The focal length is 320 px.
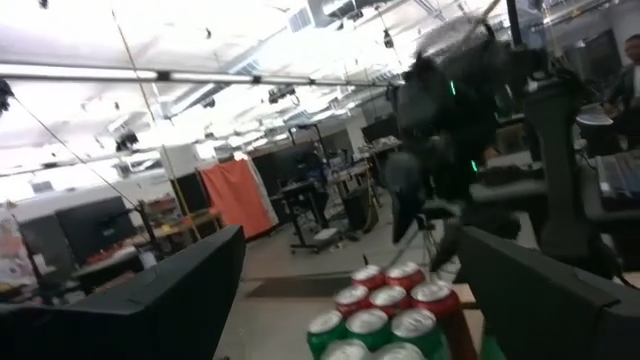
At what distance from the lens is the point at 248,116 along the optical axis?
5543 millimetres

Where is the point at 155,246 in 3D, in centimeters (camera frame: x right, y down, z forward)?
(-161.6, 61.4, 310.8)

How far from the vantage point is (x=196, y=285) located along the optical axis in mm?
73

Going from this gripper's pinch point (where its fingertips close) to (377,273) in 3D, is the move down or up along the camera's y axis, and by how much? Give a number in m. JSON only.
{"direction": "down", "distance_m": 0.141}

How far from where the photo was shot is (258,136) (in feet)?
18.479

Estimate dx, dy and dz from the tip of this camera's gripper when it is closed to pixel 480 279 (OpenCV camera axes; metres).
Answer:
(0.035, 0.009, -0.017)

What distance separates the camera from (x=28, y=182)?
4.150 metres

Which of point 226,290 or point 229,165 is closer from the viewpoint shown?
point 226,290

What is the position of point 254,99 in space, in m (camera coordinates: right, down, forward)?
(-1.166, -1.421, 5.516)

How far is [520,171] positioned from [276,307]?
8.704 feet

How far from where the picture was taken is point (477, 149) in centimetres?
36.2

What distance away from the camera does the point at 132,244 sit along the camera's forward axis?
311.5cm

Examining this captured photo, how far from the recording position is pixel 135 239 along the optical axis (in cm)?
317.3

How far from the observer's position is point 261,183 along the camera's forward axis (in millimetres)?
5871

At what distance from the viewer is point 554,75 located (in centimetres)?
49.4

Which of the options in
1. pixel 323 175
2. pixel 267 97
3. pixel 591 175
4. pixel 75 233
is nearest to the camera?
pixel 591 175

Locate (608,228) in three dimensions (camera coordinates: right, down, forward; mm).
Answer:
(643, 103, 720)

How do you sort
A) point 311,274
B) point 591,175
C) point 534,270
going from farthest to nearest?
1. point 311,274
2. point 591,175
3. point 534,270

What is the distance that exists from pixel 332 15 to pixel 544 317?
4.361m

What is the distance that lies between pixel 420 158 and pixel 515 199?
0.653m

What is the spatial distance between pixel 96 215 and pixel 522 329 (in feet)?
10.802

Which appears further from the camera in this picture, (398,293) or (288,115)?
(288,115)

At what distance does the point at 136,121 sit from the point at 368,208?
3896 millimetres

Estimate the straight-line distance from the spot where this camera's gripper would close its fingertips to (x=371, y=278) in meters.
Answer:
0.481

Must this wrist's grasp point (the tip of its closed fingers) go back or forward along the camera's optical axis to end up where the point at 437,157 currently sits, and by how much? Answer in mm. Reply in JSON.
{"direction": "forward", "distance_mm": 249}

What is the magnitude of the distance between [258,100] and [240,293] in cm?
323.2
